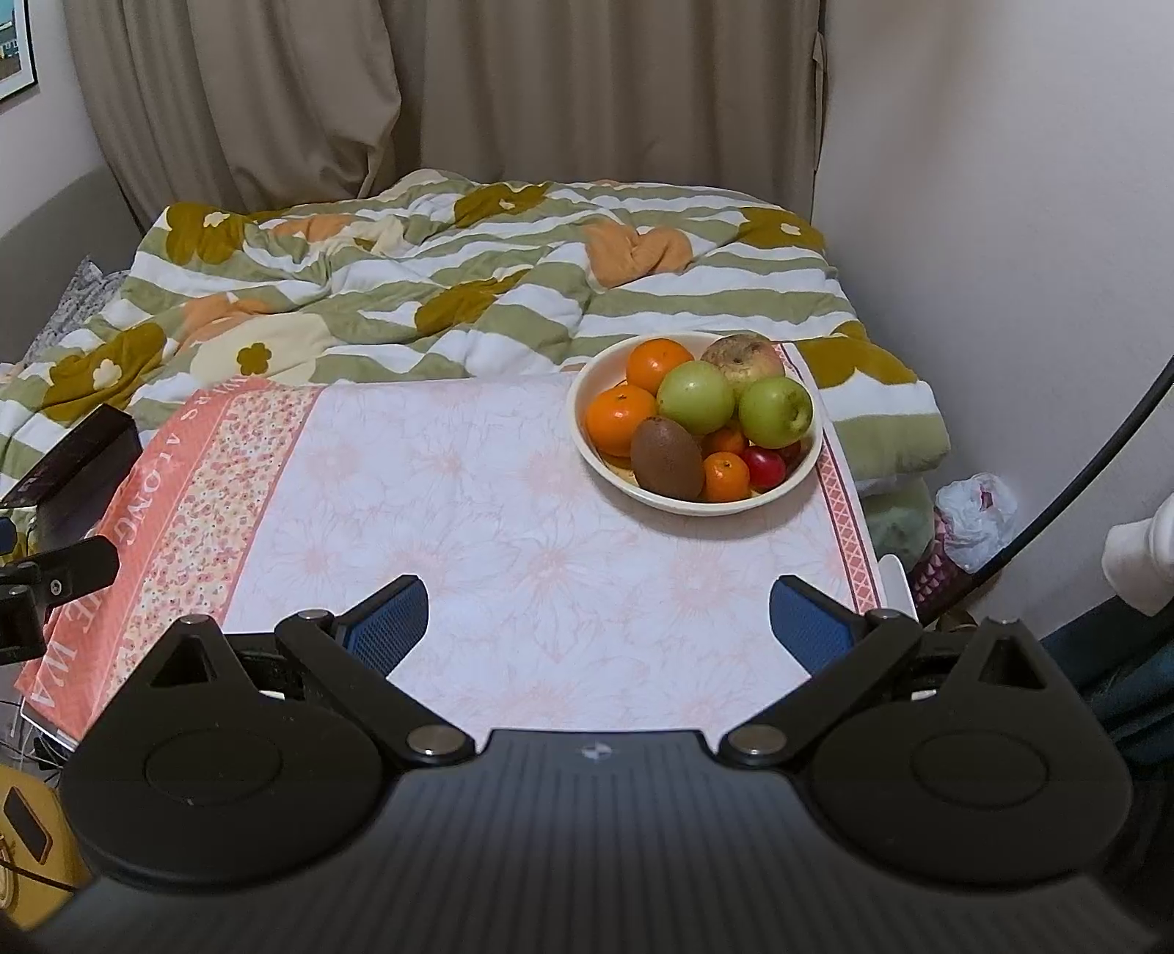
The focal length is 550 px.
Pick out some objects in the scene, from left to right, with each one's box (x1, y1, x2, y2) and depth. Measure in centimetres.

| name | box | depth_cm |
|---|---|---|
| striped floral blanket | [0, 170, 949, 495] | 99.0 |
| beige curtain | [65, 0, 823, 222] | 102.0 |
| white bowl | [566, 331, 823, 517] | 45.9 |
| orange fruit | [584, 384, 657, 458] | 39.2 |
| orange fruit | [626, 338, 694, 395] | 42.9 |
| brown round fruit | [631, 417, 705, 500] | 35.4 |
| green apple | [657, 360, 737, 435] | 36.9 |
| orange fruit | [704, 451, 750, 503] | 36.7 |
| orange fruit | [704, 423, 748, 456] | 39.0 |
| green apple | [738, 376, 814, 450] | 35.7 |
| white plastic bag | [936, 473, 1018, 574] | 67.5 |

